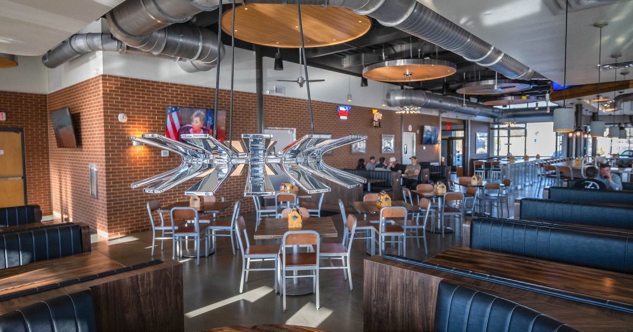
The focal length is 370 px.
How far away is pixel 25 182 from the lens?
7855 mm

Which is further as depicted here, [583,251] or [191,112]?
[191,112]

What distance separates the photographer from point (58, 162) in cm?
787

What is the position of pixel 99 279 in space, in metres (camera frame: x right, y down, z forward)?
(-1.30, 0.68, 2.20)

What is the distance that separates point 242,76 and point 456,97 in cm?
882

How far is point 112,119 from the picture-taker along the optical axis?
6242 mm

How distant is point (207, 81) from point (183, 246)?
3385mm

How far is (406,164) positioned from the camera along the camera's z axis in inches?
531

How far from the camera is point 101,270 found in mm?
2793

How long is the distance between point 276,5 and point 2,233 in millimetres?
3412

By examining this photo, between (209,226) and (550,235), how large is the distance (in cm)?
412

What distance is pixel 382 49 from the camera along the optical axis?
9.23 metres

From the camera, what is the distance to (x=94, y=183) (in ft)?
21.7

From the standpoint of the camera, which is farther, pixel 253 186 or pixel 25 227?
pixel 25 227

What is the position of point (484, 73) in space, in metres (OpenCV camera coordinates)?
(5.46, -3.01, 11.88)

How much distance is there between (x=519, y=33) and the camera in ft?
14.5

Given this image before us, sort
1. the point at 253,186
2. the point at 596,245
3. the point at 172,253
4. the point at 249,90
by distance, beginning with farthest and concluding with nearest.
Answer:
the point at 249,90 → the point at 172,253 → the point at 596,245 → the point at 253,186

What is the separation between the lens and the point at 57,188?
806cm

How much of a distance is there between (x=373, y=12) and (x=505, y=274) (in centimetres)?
265

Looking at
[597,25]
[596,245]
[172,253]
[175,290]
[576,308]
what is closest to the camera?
[576,308]

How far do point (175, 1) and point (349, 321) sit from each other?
138 inches

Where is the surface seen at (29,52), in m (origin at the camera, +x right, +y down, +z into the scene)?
(-3.94, -1.56, 5.02)

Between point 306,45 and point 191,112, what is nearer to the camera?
point 306,45
